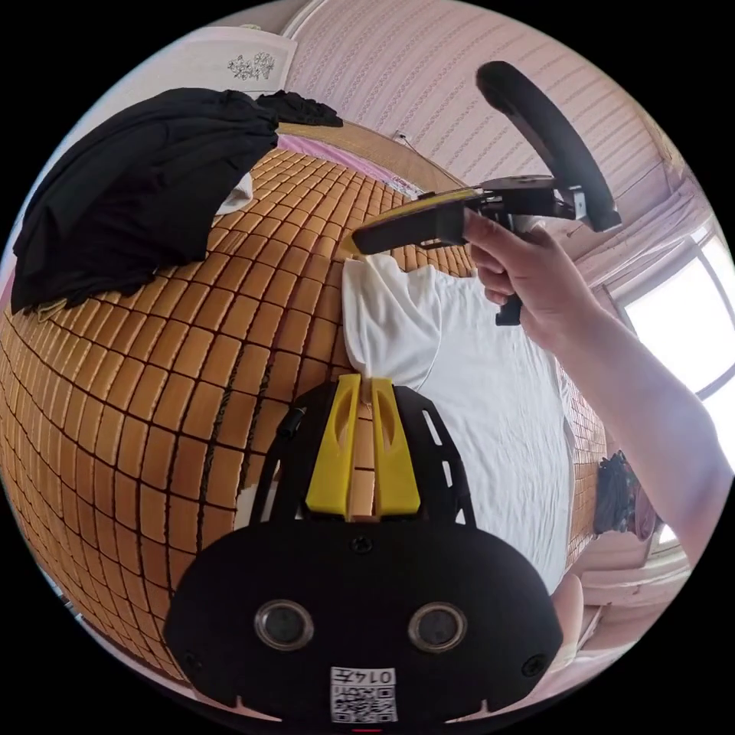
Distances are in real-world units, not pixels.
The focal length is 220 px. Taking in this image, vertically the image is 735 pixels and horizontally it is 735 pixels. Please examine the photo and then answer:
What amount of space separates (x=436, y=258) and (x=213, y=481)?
15.92 inches

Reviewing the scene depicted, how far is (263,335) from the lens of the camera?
0.503ft

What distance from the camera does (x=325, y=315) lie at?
0.184 m

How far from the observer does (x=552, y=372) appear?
39.6 centimetres

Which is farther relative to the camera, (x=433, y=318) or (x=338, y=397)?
(x=433, y=318)

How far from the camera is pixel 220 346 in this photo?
0.443ft

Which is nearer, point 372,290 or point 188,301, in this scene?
point 188,301

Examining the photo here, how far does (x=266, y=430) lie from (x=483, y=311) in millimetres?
349

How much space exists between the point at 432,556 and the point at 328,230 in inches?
11.60

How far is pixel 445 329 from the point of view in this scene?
0.255 metres

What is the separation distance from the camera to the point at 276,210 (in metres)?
0.200

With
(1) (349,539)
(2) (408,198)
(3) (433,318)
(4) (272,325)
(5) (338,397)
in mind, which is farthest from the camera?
(2) (408,198)

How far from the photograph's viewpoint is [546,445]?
11.74 inches

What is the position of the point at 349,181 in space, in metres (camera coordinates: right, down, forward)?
(-0.042, -0.368, 0.310)

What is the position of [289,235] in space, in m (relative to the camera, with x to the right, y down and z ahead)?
(-0.089, -0.150, 0.195)

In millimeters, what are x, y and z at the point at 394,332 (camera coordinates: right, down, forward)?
(22, -40, 201)

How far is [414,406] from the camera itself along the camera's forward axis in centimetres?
9.7

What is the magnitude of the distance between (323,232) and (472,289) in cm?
25.7

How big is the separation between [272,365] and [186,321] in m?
0.080

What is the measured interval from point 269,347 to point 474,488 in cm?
24.3

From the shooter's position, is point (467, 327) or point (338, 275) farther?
point (467, 327)

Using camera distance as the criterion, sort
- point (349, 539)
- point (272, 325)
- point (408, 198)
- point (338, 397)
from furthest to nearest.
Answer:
point (408, 198) → point (272, 325) → point (338, 397) → point (349, 539)

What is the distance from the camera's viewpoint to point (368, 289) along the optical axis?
0.670 feet
